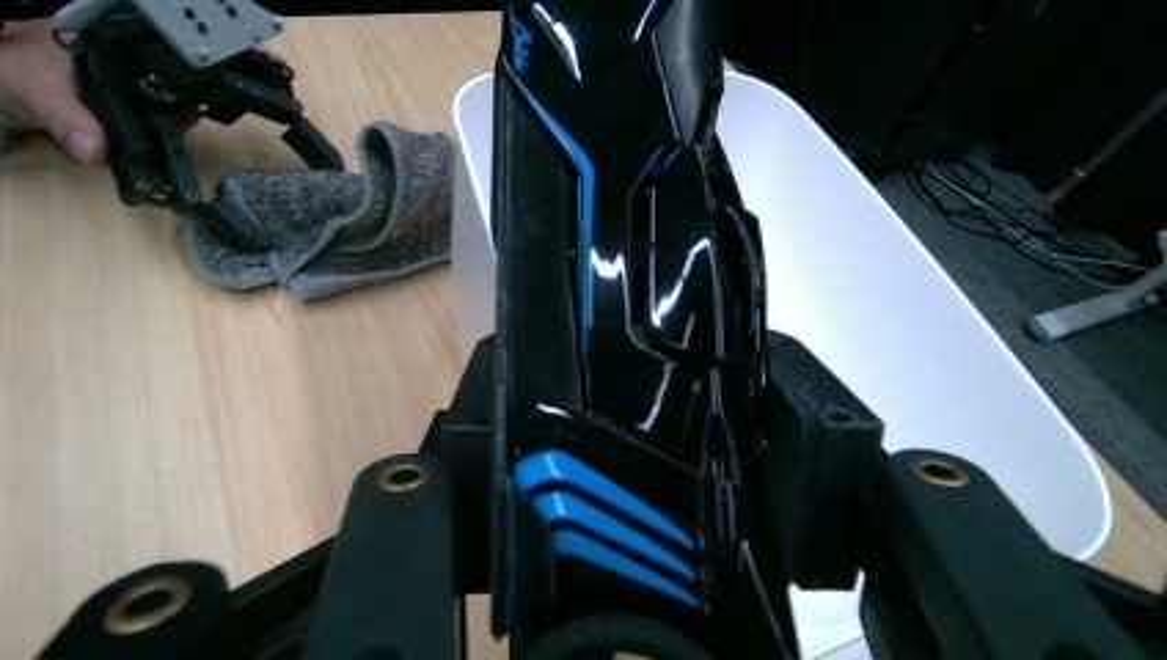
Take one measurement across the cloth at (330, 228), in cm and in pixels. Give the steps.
Real span ≈ 7.1 cm
Endpoints: (311, 170), (351, 288)
Span in the image = √((351 − 311)² + (288 − 170)²) = 125 px
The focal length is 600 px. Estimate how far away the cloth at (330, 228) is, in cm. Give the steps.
Distance = focal length × real span / span in the image = 600 × 7.1 / 125 = 34.1 cm
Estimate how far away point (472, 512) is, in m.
0.074
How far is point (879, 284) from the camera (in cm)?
28.0
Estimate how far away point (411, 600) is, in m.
0.053
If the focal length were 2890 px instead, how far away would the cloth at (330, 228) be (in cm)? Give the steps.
Distance = focal length × real span / span in the image = 2890 × 7.1 / 125 = 164.2 cm
